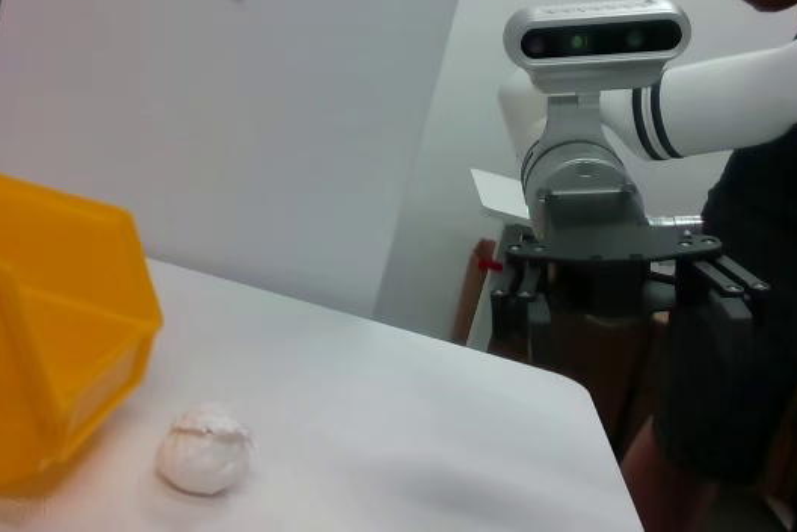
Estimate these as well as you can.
[request] Give me the width of the paper ball, please.
[A] 4.4cm [B] 10.1cm [C] 3.0cm [D] 6.7cm
[reply] A
[request] Compute the depth of the paper ball in camera coordinates.
[A] 17.0cm [B] 47.8cm [C] 28.5cm
[reply] B
